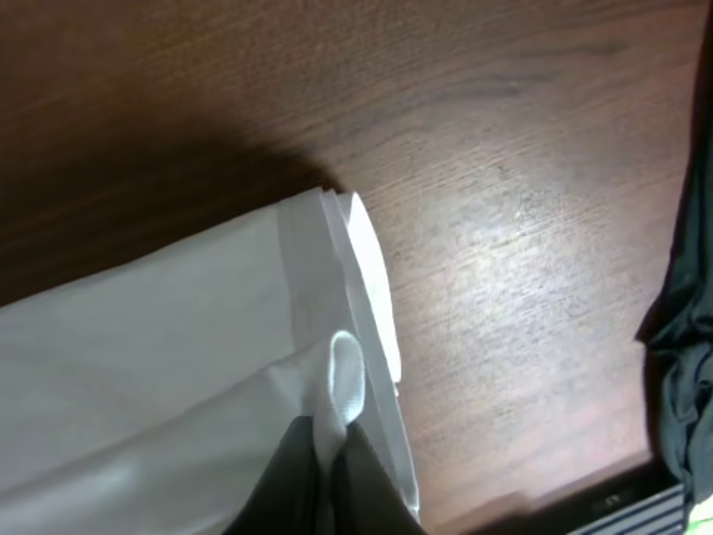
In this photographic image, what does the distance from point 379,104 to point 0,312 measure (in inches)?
7.53

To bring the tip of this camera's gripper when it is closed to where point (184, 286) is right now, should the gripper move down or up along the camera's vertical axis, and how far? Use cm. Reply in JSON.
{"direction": "up", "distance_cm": 2.6}

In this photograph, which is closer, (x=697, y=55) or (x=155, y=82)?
(x=155, y=82)

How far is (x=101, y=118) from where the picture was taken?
0.598 feet

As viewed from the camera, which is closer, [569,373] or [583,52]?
[583,52]

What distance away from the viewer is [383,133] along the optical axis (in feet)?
0.71

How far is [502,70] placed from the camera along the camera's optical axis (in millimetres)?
219

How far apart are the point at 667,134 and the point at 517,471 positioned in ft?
0.78

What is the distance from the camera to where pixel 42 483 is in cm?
20.5

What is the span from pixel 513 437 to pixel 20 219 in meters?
0.31

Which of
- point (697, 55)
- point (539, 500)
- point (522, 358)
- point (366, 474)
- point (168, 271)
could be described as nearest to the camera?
point (366, 474)

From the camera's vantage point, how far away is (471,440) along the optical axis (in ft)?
1.06

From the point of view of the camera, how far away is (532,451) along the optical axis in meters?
0.34

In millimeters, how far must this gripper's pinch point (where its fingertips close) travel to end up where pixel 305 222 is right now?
127

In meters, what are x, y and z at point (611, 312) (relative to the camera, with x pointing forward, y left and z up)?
(0.304, -0.155, -0.028)

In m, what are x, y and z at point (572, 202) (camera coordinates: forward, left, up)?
(0.261, -0.113, 0.034)

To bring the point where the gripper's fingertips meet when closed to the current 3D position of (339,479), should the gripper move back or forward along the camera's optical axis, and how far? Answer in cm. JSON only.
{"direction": "back", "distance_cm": 2.5}

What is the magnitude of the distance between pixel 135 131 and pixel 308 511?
0.566 feet

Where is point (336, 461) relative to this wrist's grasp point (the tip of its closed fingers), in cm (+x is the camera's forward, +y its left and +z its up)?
(-2.0, -0.4, 0.4)

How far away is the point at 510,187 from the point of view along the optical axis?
24.6 cm

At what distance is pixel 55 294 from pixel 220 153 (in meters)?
0.10

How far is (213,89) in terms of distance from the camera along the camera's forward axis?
18.9cm

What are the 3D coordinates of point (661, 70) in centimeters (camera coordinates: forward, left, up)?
(24.0, -14.6, 9.5)

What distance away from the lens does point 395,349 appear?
269mm

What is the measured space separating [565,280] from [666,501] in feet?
0.75

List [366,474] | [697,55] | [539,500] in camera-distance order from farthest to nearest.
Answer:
[539,500] → [697,55] → [366,474]

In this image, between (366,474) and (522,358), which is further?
(522,358)
